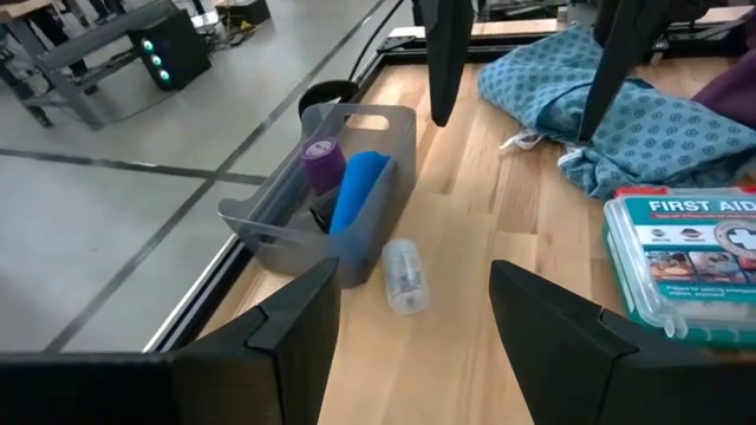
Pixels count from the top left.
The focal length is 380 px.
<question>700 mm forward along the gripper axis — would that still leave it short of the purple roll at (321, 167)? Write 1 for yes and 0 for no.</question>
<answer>0</answer>
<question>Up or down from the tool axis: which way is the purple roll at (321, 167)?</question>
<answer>down</answer>
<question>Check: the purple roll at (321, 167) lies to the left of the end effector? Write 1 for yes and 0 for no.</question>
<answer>1</answer>
